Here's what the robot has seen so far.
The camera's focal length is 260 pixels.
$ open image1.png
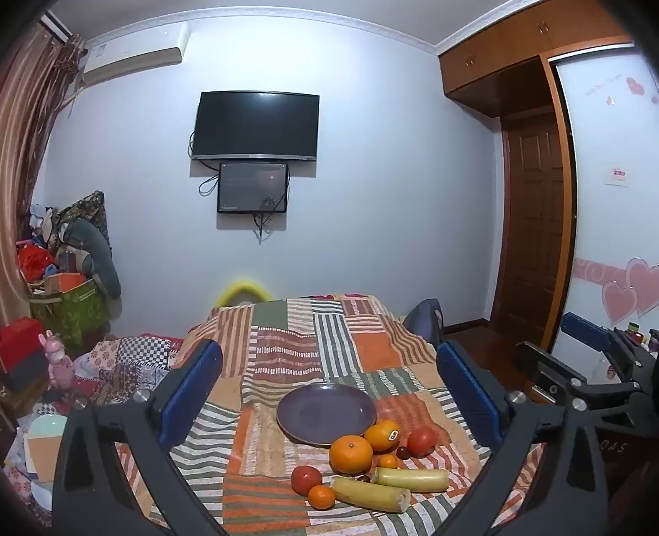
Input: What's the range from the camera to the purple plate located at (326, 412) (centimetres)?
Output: 45.3cm
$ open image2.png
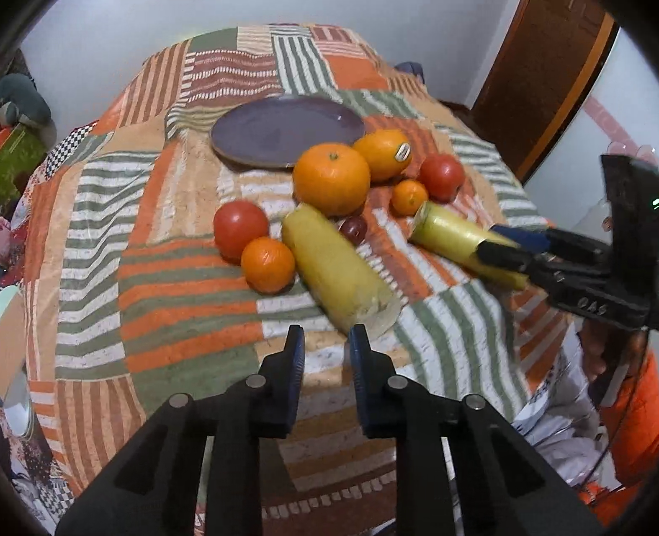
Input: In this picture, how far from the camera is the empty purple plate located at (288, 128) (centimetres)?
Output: 28.9cm
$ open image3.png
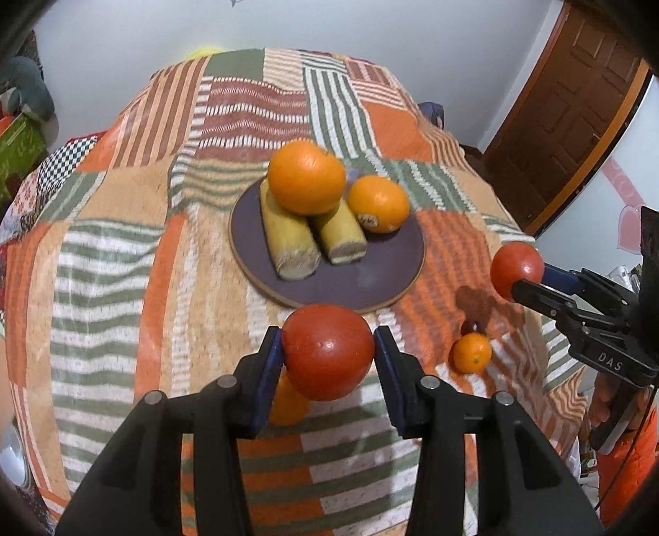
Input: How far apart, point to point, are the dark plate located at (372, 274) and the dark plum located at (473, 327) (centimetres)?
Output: 10.6cm
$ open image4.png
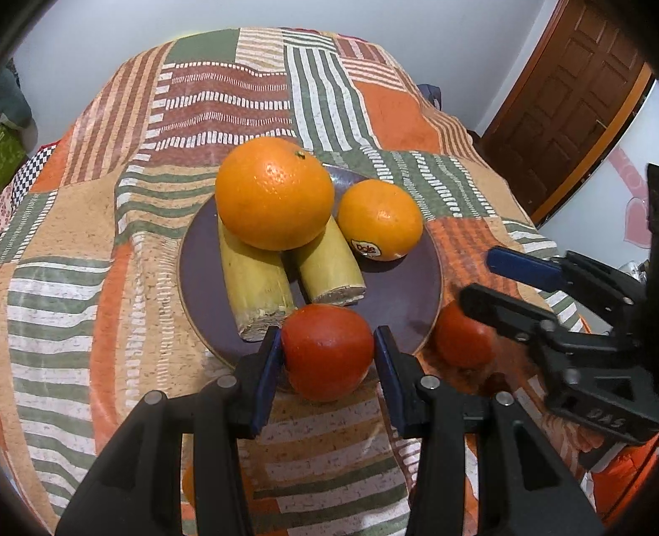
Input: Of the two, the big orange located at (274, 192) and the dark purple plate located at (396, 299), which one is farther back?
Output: The dark purple plate
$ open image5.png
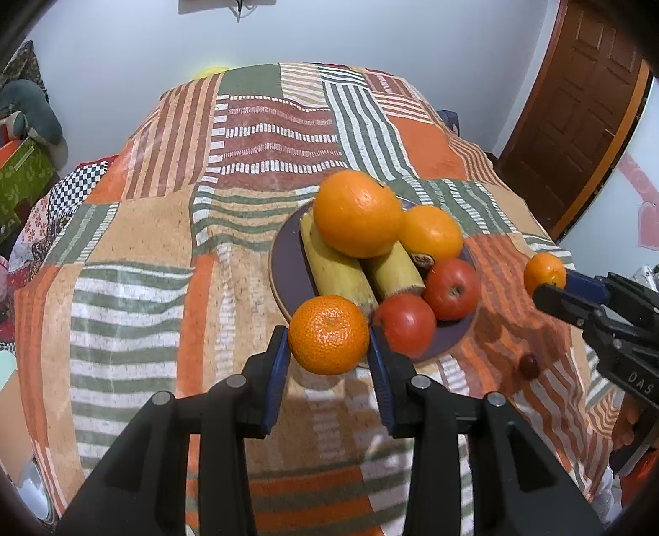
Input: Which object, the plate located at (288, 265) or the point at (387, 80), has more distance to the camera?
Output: The point at (387, 80)
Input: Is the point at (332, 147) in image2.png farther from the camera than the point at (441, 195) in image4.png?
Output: No
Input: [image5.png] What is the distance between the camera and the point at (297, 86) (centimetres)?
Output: 38.7cm
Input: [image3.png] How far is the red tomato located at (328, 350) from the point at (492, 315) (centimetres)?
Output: 21.2cm
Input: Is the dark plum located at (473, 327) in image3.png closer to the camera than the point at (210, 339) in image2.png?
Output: No
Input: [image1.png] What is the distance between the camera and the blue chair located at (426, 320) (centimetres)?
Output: 161.7cm
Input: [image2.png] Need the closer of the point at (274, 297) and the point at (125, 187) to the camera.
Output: The point at (274, 297)
